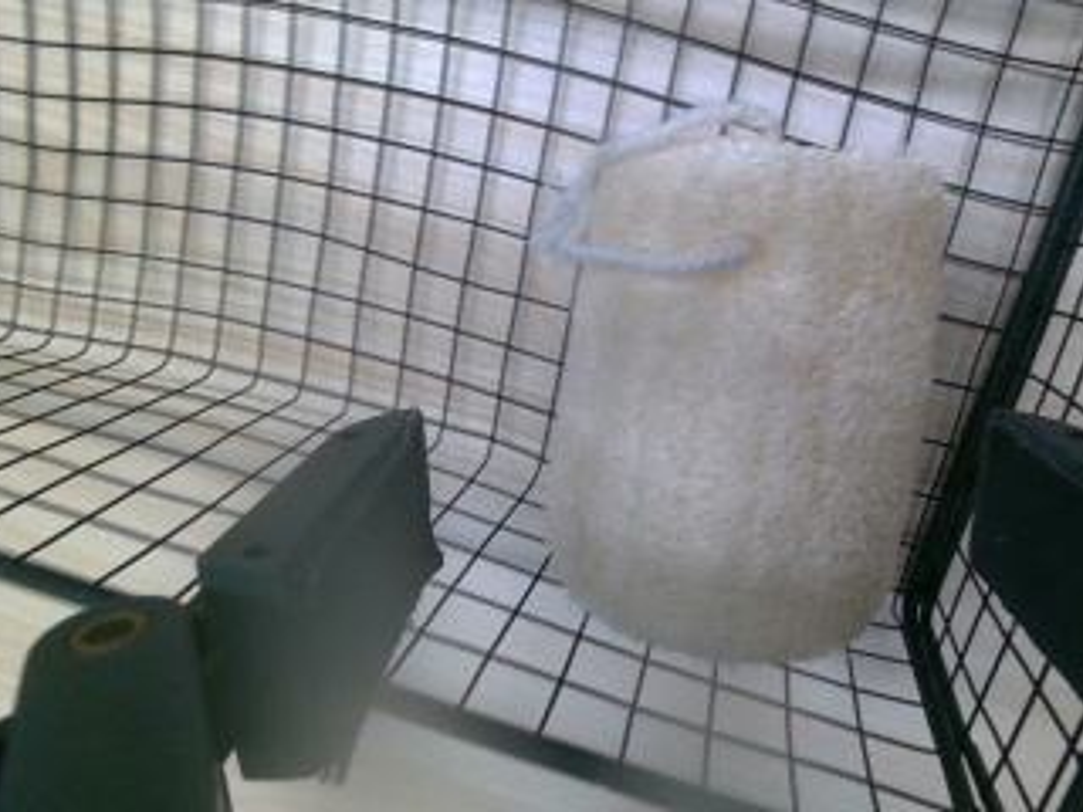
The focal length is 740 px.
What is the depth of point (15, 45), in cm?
19.0
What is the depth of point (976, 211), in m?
0.152
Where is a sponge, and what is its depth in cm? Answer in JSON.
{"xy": [732, 471], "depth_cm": 10.8}
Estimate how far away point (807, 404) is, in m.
0.107
